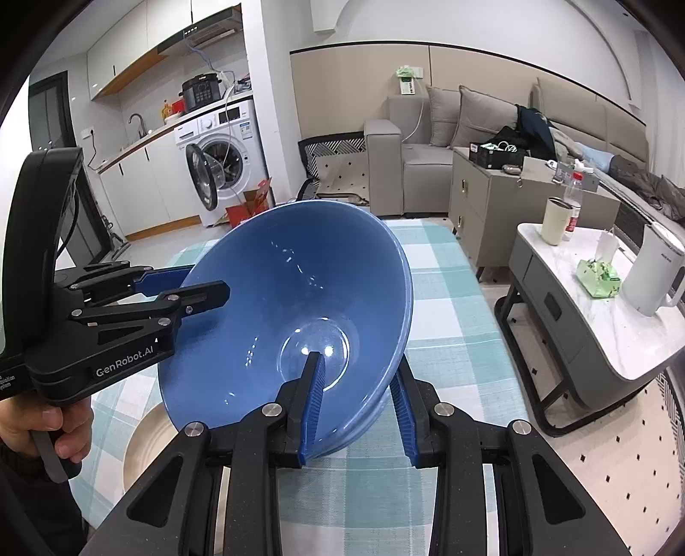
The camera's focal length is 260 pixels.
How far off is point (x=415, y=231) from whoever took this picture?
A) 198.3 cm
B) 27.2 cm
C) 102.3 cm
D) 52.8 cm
D
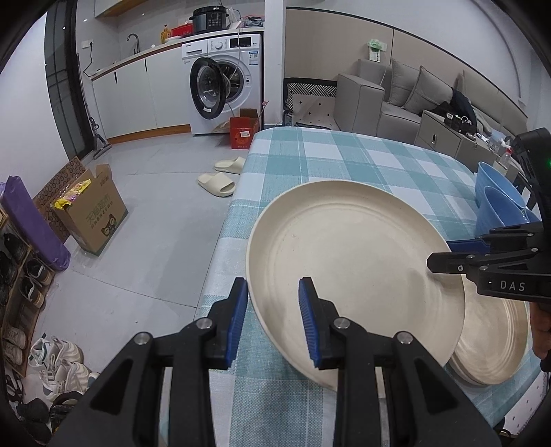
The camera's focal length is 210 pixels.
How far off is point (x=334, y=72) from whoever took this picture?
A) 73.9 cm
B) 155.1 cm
B
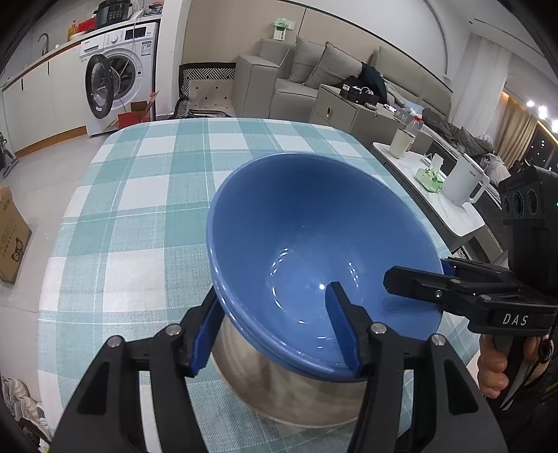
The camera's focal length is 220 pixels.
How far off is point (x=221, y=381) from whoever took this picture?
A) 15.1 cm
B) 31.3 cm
A
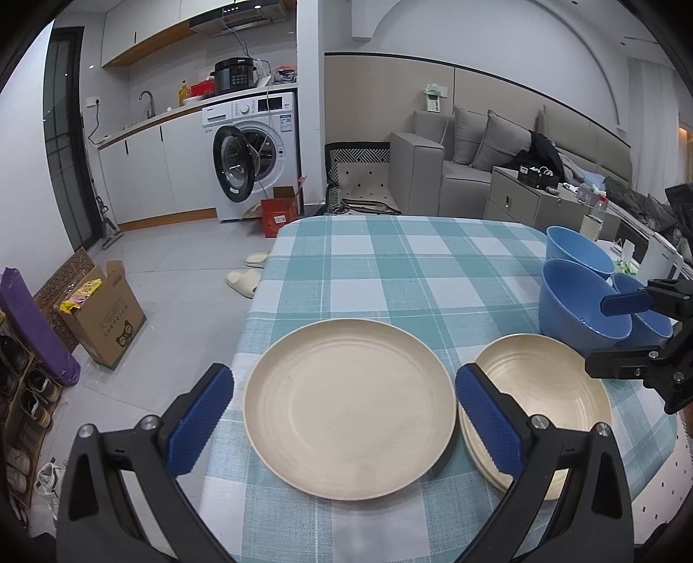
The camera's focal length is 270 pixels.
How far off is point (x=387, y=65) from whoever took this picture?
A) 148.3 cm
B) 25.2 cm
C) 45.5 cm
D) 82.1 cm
A
